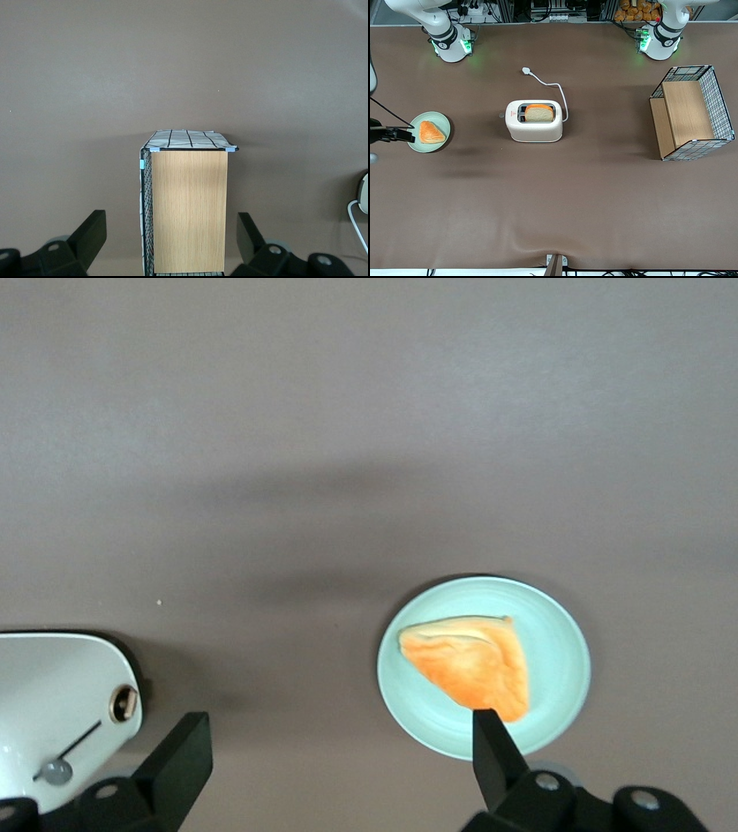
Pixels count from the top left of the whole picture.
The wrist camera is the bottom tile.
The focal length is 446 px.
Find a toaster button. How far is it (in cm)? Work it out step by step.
Position in the image: (52, 772)
Endpoints: (45, 763), (64, 784)
Size in pixels = sqrt((64 - 45)^2 + (784 - 763)^2) = 28 px
Physical size ≈ 2.4 cm
Distance from the camera = focal length * physical size / size in pixels = 446 * 2.4 / 28 = 38.2 cm
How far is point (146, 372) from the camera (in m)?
0.41
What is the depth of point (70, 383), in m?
0.42
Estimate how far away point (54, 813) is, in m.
0.10
